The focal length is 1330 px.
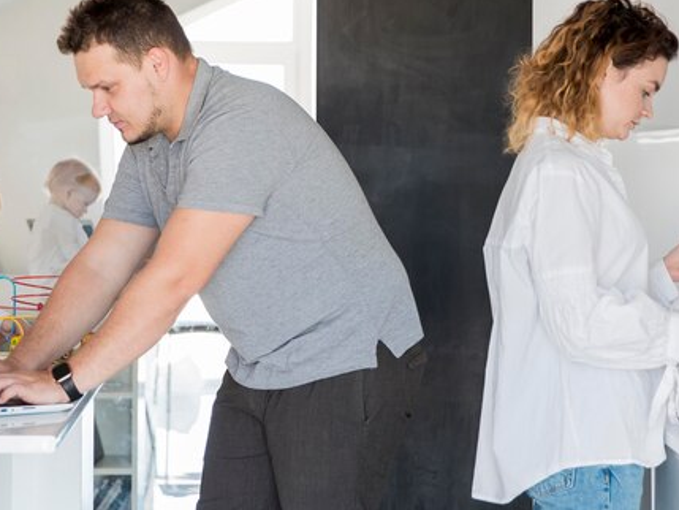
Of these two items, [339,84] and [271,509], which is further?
[339,84]

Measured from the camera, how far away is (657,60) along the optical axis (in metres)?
2.29

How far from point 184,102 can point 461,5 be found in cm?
168

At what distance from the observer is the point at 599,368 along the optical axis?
2215 millimetres

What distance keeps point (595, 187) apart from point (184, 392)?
79.3 inches

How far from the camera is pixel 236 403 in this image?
245 centimetres

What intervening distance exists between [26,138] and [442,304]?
50.4 inches

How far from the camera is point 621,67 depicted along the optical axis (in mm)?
2267

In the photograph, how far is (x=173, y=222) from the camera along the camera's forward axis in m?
2.20

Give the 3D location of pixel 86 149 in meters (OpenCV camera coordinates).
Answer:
(-0.72, -0.30, 3.80)

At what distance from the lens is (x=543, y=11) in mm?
3863

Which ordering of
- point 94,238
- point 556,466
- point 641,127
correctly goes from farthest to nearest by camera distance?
1. point 641,127
2. point 94,238
3. point 556,466

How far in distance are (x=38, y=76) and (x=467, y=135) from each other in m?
1.24

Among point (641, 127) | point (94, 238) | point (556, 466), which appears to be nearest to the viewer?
point (556, 466)

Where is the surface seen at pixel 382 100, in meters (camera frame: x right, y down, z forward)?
(0.12, -0.45, 3.84)

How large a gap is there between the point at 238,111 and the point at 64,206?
1.63 meters

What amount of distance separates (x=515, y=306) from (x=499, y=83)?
5.61 ft

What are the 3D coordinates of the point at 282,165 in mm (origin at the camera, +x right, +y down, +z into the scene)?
(-98, -154, 2298)

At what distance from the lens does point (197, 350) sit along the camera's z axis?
3.93 metres

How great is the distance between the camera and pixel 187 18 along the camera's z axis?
12.6 feet

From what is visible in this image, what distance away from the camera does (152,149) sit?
8.25 ft

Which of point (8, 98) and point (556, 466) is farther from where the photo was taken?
point (8, 98)

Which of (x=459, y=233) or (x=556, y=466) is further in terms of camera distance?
(x=459, y=233)
